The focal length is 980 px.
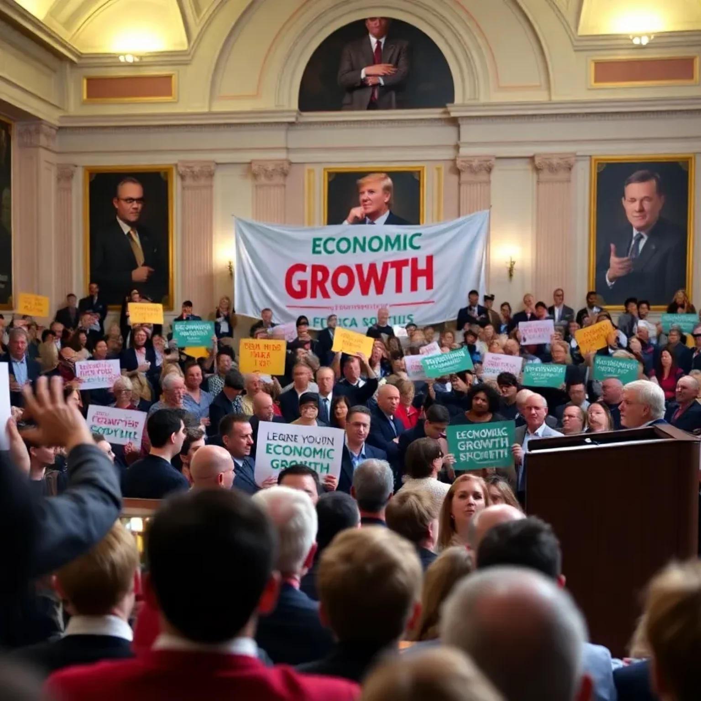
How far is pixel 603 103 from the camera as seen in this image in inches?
687

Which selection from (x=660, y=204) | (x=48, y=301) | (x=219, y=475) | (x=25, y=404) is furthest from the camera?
(x=660, y=204)

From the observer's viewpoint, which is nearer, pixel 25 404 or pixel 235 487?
pixel 25 404

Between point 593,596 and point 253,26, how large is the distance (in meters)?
16.8

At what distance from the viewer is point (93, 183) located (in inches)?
742

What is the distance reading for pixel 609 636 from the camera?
3.57 metres

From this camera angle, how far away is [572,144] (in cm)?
1767

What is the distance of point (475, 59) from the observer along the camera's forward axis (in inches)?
705

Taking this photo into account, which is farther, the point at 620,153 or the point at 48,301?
the point at 620,153

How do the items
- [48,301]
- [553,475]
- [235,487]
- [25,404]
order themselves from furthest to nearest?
[48,301]
[235,487]
[553,475]
[25,404]

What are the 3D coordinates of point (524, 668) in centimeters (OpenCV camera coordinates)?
(26, 48, 148)

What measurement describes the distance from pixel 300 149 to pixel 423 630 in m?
16.3

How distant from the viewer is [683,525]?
358 centimetres

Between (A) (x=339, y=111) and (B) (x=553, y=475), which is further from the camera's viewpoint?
(A) (x=339, y=111)

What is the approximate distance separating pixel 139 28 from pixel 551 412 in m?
12.6

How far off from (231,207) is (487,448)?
12927 mm

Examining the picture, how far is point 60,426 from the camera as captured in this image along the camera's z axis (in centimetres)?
221

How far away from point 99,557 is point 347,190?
16365mm

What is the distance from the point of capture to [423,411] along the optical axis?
898cm

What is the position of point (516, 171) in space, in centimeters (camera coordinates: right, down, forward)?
(304, -327, 1791)

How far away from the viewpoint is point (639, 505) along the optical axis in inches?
142

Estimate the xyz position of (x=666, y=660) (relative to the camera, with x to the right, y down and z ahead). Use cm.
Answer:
(51, 50, 157)

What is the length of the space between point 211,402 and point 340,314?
7681 mm
